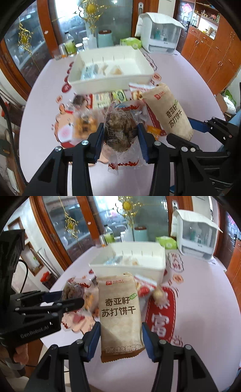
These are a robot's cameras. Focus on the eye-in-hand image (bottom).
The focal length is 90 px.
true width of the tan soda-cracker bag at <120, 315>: 5.3 centimeters.
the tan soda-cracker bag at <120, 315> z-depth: 11.8 centimeters.
